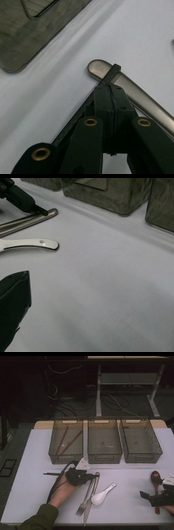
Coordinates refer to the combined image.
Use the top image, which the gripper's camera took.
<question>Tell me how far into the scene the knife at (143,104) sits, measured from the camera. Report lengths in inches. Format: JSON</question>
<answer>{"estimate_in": 4.5}</answer>
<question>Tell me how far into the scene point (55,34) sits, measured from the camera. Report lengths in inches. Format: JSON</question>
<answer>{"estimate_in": 5.9}</answer>
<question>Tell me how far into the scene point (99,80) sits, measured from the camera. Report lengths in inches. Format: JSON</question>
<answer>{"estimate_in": 5.0}</answer>
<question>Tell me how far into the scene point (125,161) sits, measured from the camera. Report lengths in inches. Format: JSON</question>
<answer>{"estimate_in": 3.9}</answer>
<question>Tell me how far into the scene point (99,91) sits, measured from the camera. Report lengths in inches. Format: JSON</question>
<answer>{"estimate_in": 3.6}</answer>
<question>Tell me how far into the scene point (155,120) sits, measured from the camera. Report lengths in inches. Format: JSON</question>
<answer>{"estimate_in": 4.3}</answer>
